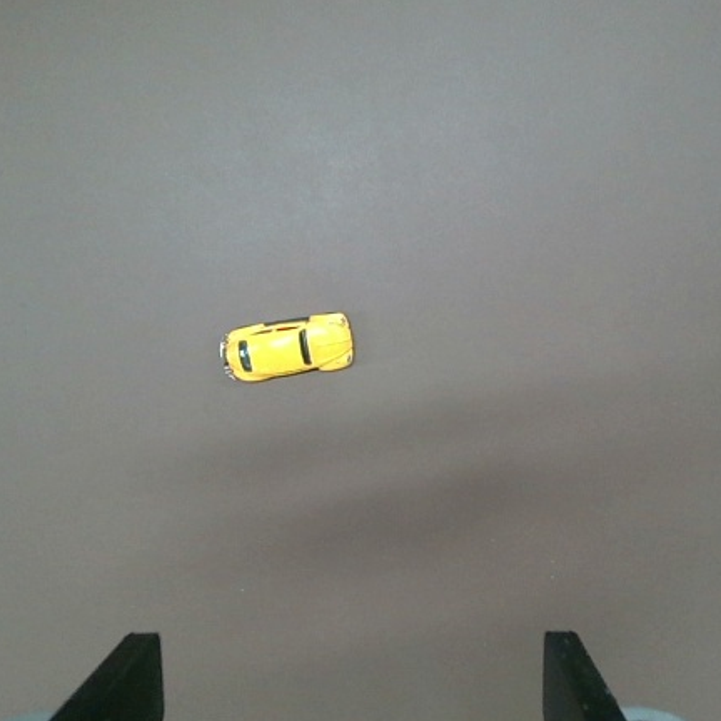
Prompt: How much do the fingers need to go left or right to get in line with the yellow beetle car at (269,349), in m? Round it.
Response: Around 0.09 meters left.

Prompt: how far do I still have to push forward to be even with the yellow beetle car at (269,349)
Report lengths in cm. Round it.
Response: Approx. 37 centimeters.

